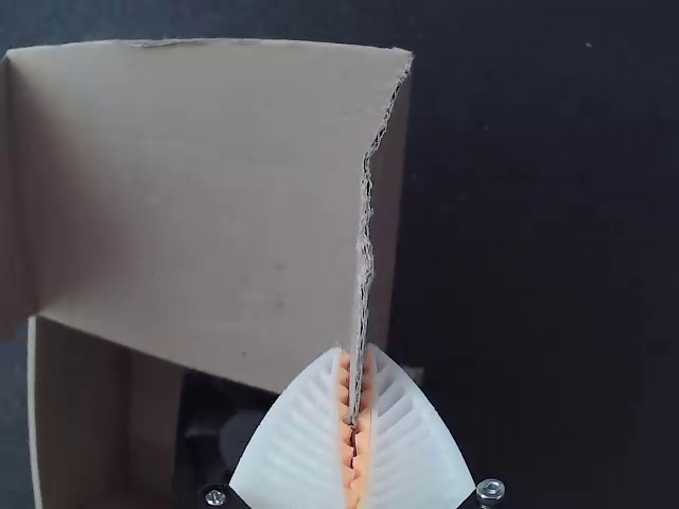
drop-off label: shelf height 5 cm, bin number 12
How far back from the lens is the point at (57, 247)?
Estimated at 22.1 centimeters.
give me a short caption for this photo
gripper pinching a cardboard box flap
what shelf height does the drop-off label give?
the label gives a shelf height of 5 cm.
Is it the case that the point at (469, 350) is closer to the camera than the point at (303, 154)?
nope
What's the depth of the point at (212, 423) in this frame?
Its depth is about 29.1 centimeters.
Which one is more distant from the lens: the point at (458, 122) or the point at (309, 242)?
The point at (458, 122) is farther.
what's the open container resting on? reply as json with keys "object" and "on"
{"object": "cardboard box", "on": "dark surface"}
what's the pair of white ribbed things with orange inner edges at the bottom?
they're the soft fingers of the gripper.
